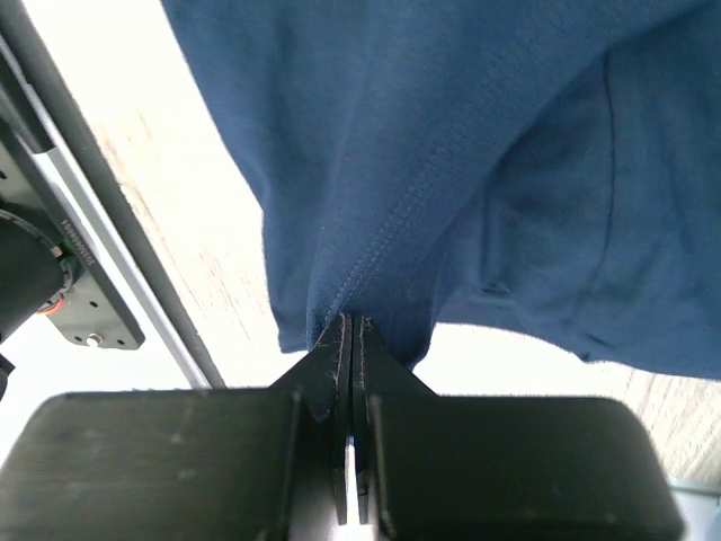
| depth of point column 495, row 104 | 14.7 centimeters |
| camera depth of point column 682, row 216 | 17.6 centimeters |
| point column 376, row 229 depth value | 14.9 centimeters |
